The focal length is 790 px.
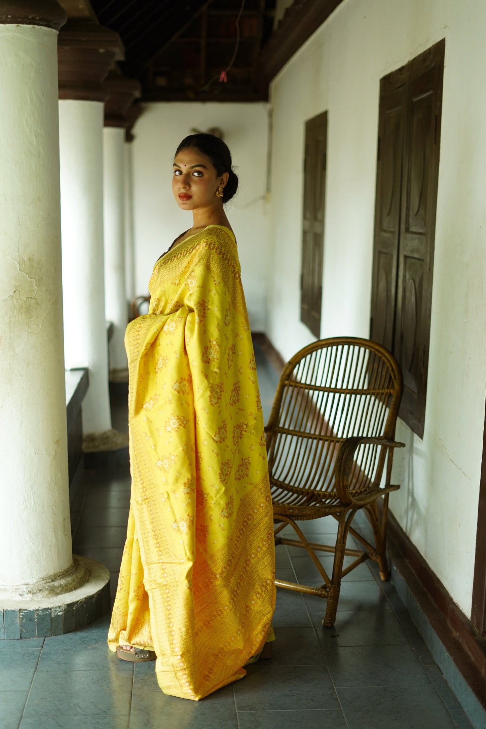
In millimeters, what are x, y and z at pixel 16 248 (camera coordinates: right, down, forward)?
(-822, -423, 2863)

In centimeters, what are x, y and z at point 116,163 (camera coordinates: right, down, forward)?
(-115, -183, 715)

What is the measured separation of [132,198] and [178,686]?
27.5 ft

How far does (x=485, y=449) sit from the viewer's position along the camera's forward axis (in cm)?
257

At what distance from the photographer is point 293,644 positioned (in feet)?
9.91

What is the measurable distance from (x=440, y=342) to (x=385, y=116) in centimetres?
155

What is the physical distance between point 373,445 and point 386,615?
76cm

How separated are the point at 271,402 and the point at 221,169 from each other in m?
4.37

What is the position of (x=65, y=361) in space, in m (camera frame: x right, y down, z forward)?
(-1.16, -0.02, 5.17)

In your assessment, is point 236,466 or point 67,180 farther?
point 67,180

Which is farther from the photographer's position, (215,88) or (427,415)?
(215,88)

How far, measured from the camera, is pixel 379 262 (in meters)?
4.19

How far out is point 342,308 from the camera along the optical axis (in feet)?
17.1

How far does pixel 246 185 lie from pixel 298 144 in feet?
9.31

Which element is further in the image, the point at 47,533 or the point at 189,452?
the point at 47,533

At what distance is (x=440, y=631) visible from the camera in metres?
2.87

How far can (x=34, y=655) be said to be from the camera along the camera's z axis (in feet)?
9.51

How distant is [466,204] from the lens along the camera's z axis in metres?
2.79

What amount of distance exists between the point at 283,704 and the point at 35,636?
1010 mm

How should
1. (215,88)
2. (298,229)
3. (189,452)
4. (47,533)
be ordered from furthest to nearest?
(215,88), (298,229), (47,533), (189,452)

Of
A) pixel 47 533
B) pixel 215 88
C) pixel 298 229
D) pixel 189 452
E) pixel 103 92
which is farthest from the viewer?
pixel 215 88

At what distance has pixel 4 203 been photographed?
283 centimetres

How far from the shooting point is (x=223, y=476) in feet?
8.65
